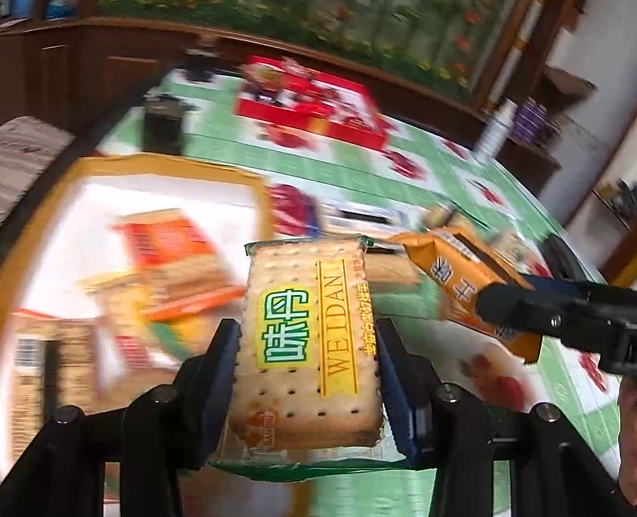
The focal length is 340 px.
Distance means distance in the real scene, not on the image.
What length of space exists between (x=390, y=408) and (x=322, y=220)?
0.854ft

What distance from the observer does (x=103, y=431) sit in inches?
2.56

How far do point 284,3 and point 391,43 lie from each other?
1.605 ft

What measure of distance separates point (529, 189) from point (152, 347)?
196.5 cm

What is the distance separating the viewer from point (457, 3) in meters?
1.13

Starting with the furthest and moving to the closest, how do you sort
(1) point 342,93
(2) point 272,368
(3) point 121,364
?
(1) point 342,93 → (3) point 121,364 → (2) point 272,368

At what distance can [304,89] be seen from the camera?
0.60m

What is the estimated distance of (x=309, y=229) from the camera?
351 mm

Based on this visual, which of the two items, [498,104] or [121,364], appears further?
[498,104]

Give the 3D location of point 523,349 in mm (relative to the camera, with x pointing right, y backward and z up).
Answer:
(96, -136, -44)

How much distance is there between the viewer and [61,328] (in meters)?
0.17

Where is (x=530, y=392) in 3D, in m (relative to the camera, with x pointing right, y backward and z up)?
(0.216, -0.283, -0.139)

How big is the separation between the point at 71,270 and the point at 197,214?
13.1 centimetres

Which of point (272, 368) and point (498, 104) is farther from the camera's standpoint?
point (498, 104)

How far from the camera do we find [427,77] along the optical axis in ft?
4.42

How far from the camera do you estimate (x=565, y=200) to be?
1498 millimetres

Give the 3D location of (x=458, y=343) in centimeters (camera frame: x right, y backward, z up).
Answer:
(13.4, -30.4, -8.2)

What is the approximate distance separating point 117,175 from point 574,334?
355mm

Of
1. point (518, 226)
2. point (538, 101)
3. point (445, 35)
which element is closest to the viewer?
point (518, 226)

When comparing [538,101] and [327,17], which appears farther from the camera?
[538,101]

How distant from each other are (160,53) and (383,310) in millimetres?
1303

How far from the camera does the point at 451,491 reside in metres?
0.05

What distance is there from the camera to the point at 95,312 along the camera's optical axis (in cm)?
19.2
